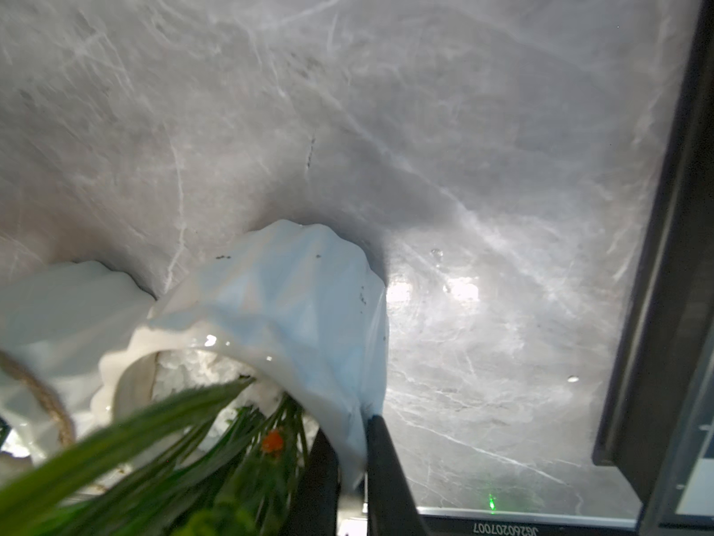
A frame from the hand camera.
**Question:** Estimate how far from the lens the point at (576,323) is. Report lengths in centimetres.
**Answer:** 16.4

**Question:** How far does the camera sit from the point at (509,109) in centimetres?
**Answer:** 13.1

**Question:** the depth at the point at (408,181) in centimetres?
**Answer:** 14.7

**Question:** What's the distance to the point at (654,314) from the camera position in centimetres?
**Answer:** 14.9

